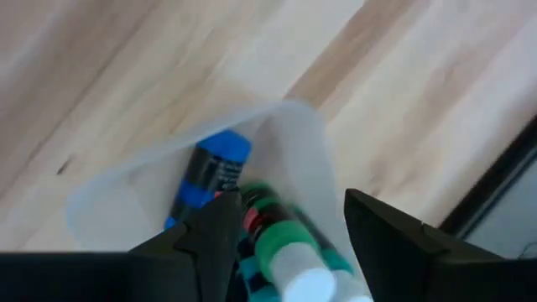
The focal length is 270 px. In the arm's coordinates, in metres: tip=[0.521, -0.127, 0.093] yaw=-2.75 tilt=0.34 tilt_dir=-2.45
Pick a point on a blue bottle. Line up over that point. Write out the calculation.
Blue bottle: pixel (210, 171)
Spot straight below the gripper: (246, 151)
Gap right in the picture ≈ -0.024 m
Gap up in the picture ≈ -0.009 m
Picture right, in the arm's axes = (cos(yaw), sin(yaw)) = (cos(-2.75), sin(-2.75)) = (-0.924, -0.382)
Picture up, in the arm's axes = (-sin(yaw), cos(yaw)) = (0.382, -0.924)
Move = gap right * picture right + gap up * picture up = -0.024 * (-0.924, -0.382) + (-0.009) * (0.382, -0.924) = (0.019, 0.017) m
Goal = tip + move = (0.521, -0.127) + (0.019, 0.017) = (0.540, -0.110) m
Length of the move = sqrt(0.019^2 + 0.017^2) = 0.025 m
Lined up to begin with (within 0.02 m)? 0.025 >= 0.02, so no
